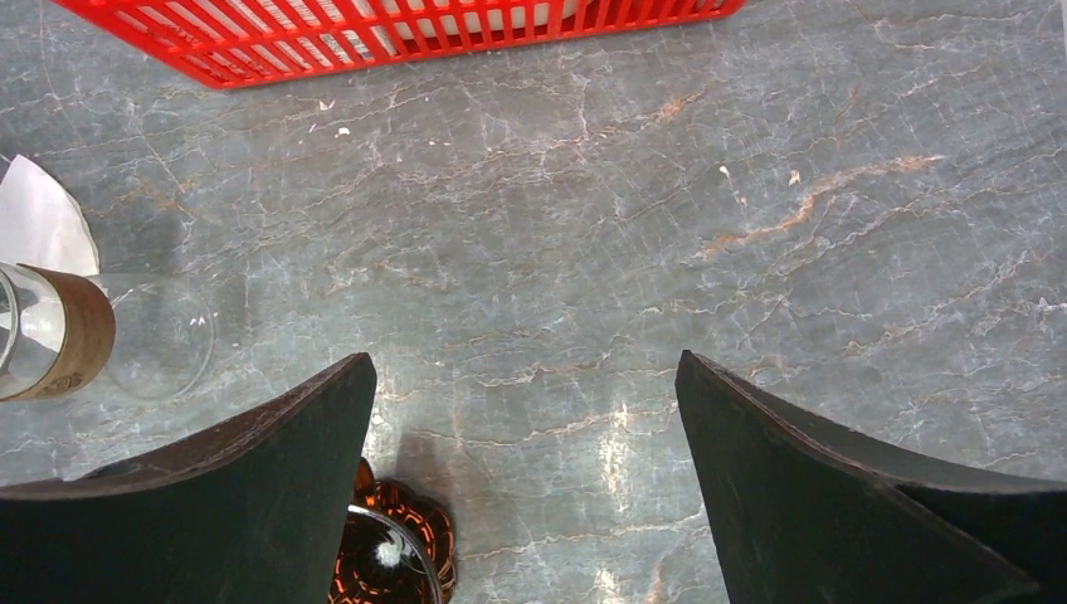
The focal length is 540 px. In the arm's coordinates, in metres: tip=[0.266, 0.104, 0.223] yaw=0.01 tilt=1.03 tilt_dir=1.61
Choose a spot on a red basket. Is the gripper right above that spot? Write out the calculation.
Red basket: pixel (234, 43)
Spot straight below the gripper: (547, 374)
Gap right in the image ≈ -0.182 m
Gap up in the image ≈ 0.199 m
Image right, in the arm's axes = (cos(yaw), sin(yaw)) = (cos(0.01), sin(0.01)) = (1.000, 0.010)
Image up, in the arm's axes = (-sin(yaw), cos(yaw)) = (-0.010, 1.000)
Move = gap right · image right + gap up · image up = -0.182 · (1.000, 0.010) + 0.199 · (-0.010, 1.000) = (-0.184, 0.197) m
Goal = tip + move = (0.266, 0.104) + (-0.184, 0.197) = (0.082, 0.301) m
Distance to move = √((-0.184)² + 0.197²) = 0.270 m
Lined up (within 0.02 m)? 0.270 ≥ 0.02, so no
